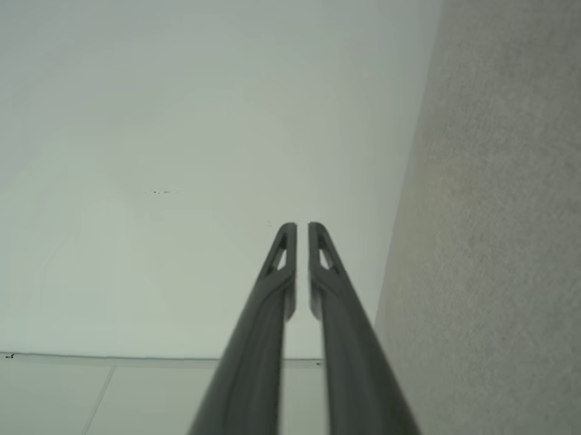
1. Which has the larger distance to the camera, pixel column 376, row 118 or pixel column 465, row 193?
Pixel column 376, row 118
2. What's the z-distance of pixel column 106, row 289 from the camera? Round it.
About 78 cm
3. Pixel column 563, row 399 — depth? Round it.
About 15 cm
